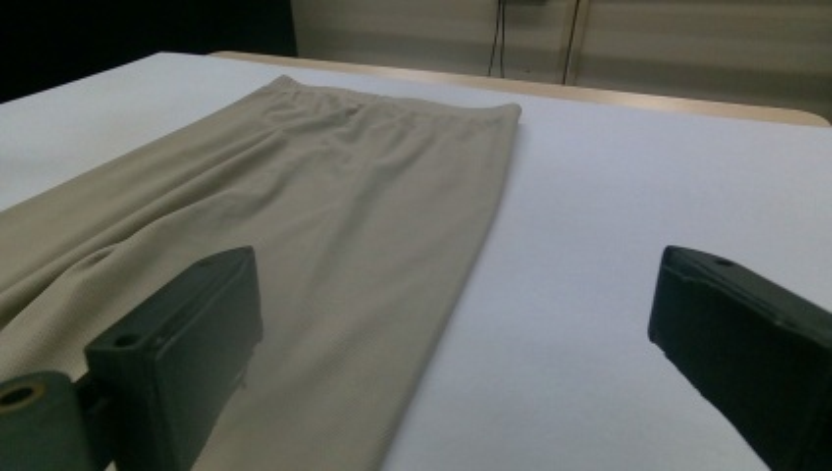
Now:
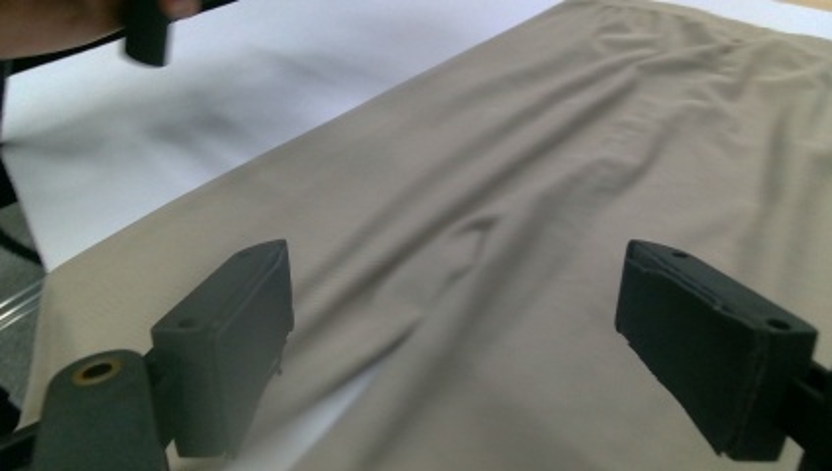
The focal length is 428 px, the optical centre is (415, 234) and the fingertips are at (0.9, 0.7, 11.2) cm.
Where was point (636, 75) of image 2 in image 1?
[283, 135]
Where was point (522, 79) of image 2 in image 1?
[198, 151]
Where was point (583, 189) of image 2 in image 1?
[209, 217]
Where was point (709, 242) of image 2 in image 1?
[301, 234]
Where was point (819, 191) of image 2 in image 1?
[378, 188]
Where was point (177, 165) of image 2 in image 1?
out of view
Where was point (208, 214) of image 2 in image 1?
out of view
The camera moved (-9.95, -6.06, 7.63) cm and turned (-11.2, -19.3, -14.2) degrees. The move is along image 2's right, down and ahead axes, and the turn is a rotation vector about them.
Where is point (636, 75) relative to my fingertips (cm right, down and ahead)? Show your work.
Match in image 1: (283, 135)
Lens distortion: small
Without the rotation = (283, 135) rotated by (11.2, 19.3, 14.2) degrees = (466, 34)
Disparity in x = 466 − 636 = -170 px
Pixels from centre = 466 − 415 = 51 px
Depth = (focal length × move right − pixels from centre × move ahead) ÷ disparity = (428 × (-9.95) − 51 × 7.63) ÷ (-170) = (-4258.6 − 389.13) ÷ (-170) = -4647.73 ÷ (-170) = 27.3 cm
Right of the camera ≈ 14.2 cm
Down from the camera ≈ -10.3 cm
From the fingertips = (right, down, depth) − fingertips = (14.2, -10.3, 27.3) − (0.9, 0.7, 11.2) = (13.3, -11.0, 16.1) cm
Would the fingertips close on that exact spot? no
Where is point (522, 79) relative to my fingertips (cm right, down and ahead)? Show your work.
Match in image 1: (198, 151)
Lens distortion: small
Without the rotation = (198, 151) rotated by (11.2, 19.3, 14.2) degrees = (384, 40)
Disparity in x = 384 − 522 = -138 px
Pixels from centre = 384 − 415 = -31 px
Depth = (focal length × move right − pixels from centre × move ahead) ÷ disparity = (428 × (-9.95) − (-31) × 7.63) ÷ (-138) = (-4258.6 − (-236.53)) ÷ (-138) = -4022.07 ÷ (-138) = 29.1 cm
Right of the camera = (x − centre x) × depth ÷ focal length = (522 − 415) × 29.1 ÷ 428 = 7.3 cm
Down from the camera = (y − centre y) × depth ÷ focal length = (79 − 234) × 29.1 ÷ 428 = -10.5 cm
From the fingertips = (right, down, depth) − fingertips = (7.3, -10.5, 29.1) − (0.9, 0.7, 11.2) = (6.4, -11.2, 17.9) cm
Would the fingertips close on that exact spot? no
